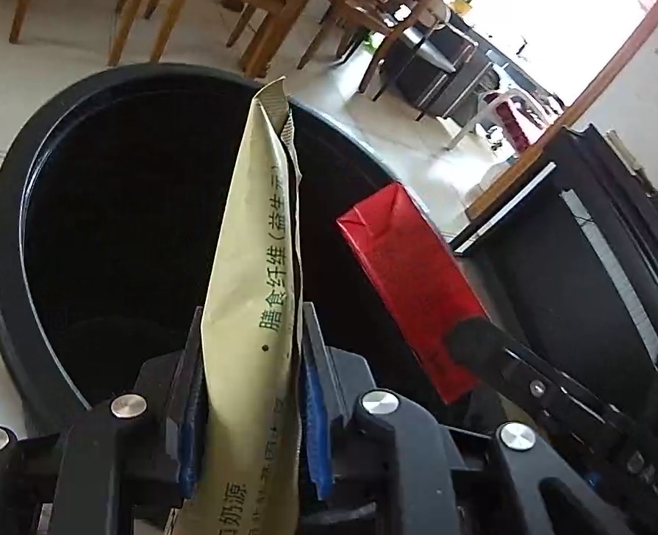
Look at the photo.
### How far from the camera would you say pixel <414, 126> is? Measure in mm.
2939 millimeters

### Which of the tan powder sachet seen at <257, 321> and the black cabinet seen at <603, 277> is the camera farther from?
the black cabinet

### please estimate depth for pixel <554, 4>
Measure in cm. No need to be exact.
378 centimeters

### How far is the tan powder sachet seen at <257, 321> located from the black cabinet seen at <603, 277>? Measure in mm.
1964 millimeters

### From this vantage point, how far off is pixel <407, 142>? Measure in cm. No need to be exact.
267 centimeters

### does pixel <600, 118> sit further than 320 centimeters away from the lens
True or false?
false

